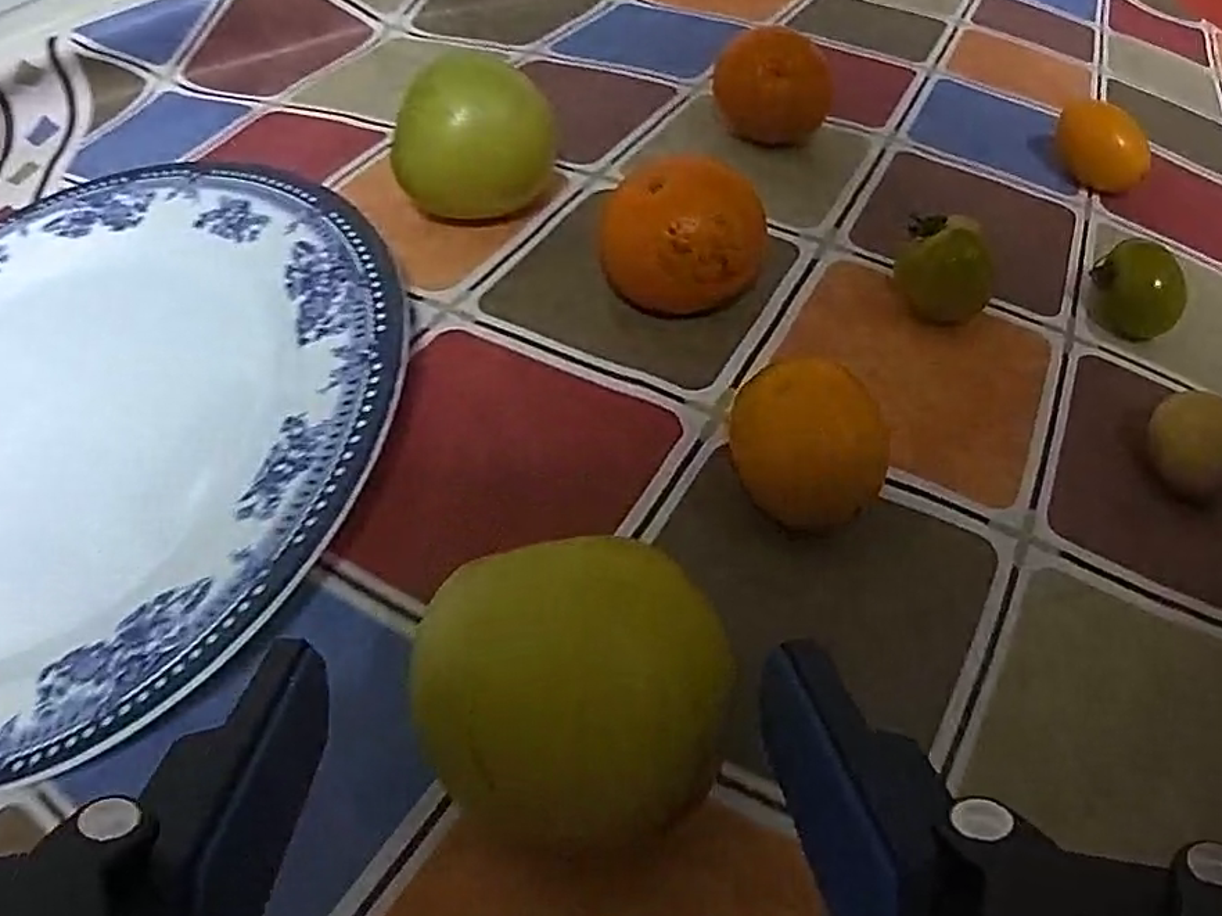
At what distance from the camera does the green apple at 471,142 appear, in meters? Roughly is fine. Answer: 0.22m.
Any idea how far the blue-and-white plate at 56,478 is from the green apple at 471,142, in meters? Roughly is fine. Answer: 0.14m.
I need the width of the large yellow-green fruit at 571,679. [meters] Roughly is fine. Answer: 0.05m.
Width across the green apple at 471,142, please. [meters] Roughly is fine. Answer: 0.05m.
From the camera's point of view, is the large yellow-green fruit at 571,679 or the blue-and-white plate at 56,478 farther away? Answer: The blue-and-white plate.
